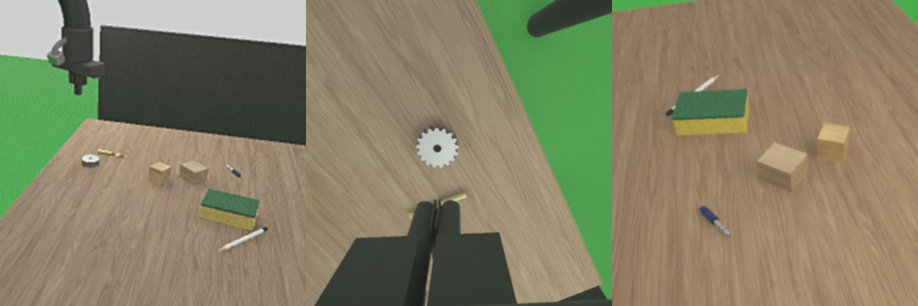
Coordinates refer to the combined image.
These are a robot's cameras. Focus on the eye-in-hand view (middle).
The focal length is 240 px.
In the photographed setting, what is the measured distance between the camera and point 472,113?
0.27 m

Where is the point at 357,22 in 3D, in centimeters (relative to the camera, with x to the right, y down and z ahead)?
(-9.6, -12.3, 24.1)

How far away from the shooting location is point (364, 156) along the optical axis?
0.29 m

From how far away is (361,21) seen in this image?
241 millimetres

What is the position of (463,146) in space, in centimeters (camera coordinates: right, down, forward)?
(0.5, -0.7, 28.3)

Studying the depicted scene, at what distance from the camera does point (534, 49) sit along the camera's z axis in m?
1.05

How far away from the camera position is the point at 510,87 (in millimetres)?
260

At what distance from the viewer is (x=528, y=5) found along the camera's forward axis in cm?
100.0

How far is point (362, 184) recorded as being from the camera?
299 millimetres

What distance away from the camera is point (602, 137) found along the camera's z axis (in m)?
1.19

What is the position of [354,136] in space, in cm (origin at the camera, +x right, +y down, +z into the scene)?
(-11.7, -1.8, 27.9)

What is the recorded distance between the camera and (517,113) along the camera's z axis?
0.884 feet
